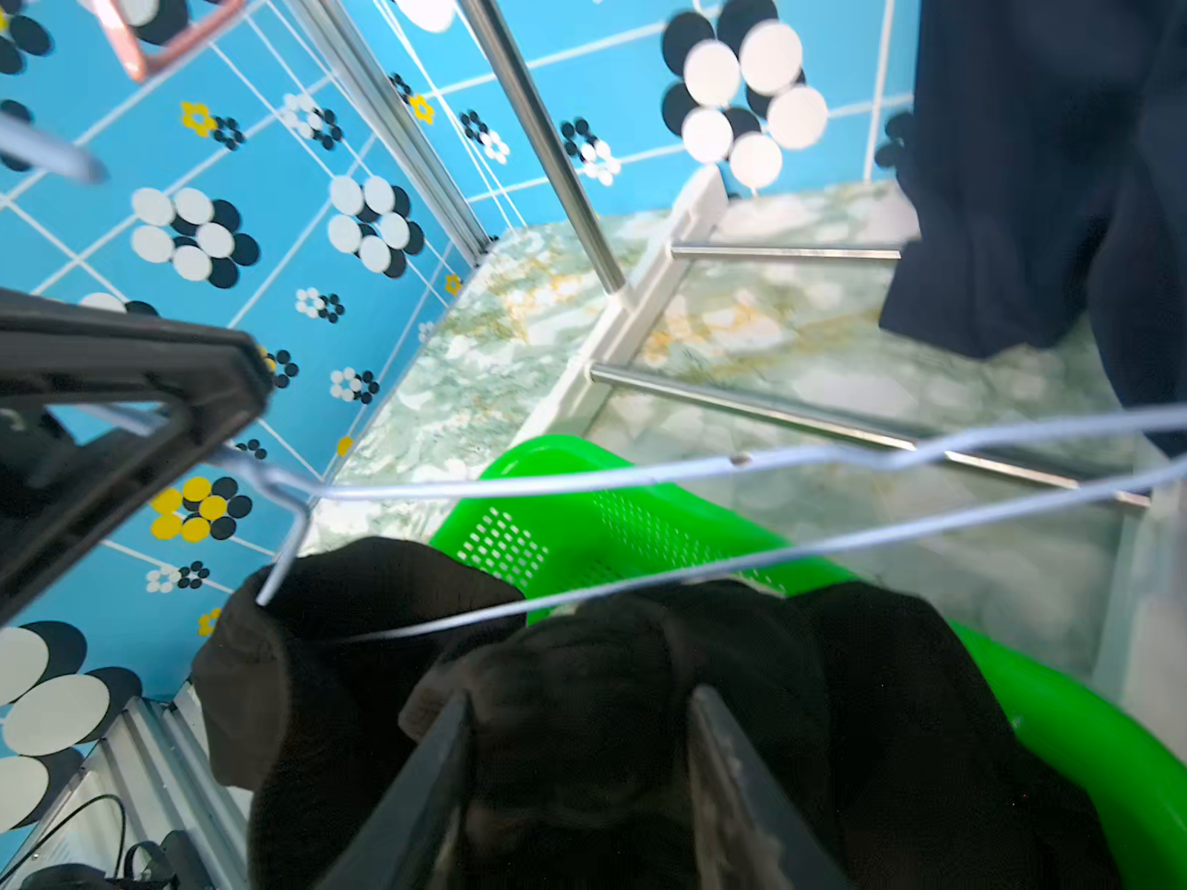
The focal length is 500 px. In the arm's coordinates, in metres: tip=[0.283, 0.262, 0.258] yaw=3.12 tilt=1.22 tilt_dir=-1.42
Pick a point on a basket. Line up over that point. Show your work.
Basket: pixel (556, 542)
Where the gripper would land: (570, 718)
Gap right in the picture ≈ -0.112 m
Gap up in the picture ≈ 0.176 m
Picture right, in the arm's axes = (cos(yaw), sin(yaw)) = (cos(3.12), sin(3.12)) = (-1.000, 0.022)
Picture up, in the arm's axes = (-sin(yaw), cos(yaw)) = (-0.022, -1.000)
Move = gap right × picture right + gap up × picture up = -0.112 × (-1.000, 0.022) + 0.176 × (-0.022, -1.000) = (0.108, -0.178) m
New position = tip + move = (0.283, 0.262) + (0.108, -0.178) = (0.391, 0.084) m
Distance to move = √(0.108² + (-0.178)²) = 0.208 m
Lined up already (within 0.02 m)? 0.208 ≥ 0.02, so no
